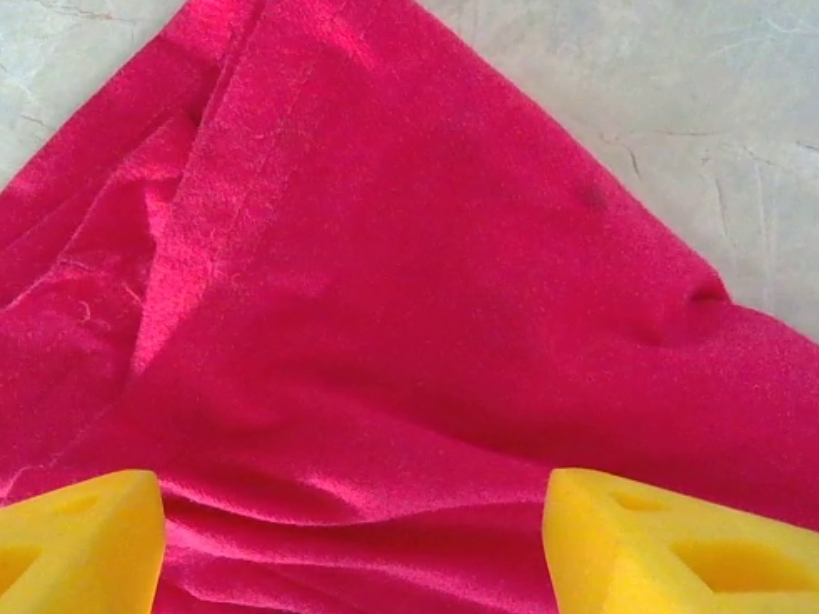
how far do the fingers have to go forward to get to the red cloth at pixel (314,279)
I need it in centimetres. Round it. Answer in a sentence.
The along-axis distance from the fingertips to the red cloth at pixel (314,279) works out to 6 centimetres.

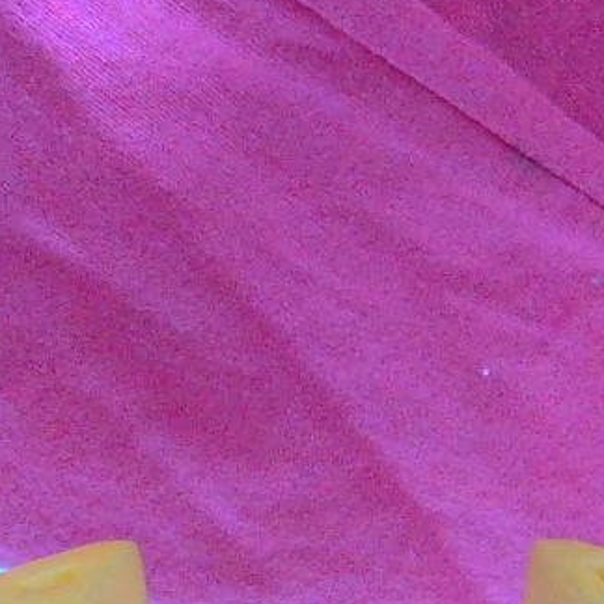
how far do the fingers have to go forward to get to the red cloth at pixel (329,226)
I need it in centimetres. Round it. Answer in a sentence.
The along-axis distance from the fingertips to the red cloth at pixel (329,226) works out to 5 centimetres.

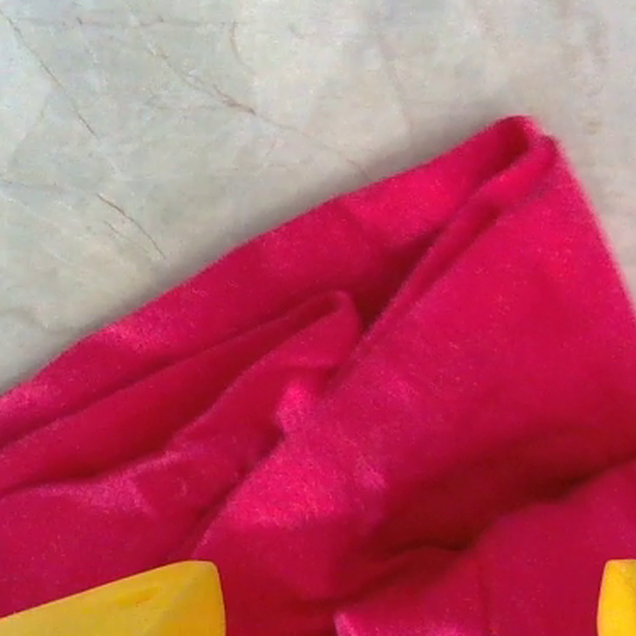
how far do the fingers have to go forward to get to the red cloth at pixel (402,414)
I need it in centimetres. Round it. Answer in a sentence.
The along-axis distance from the fingertips to the red cloth at pixel (402,414) works out to 5 centimetres.

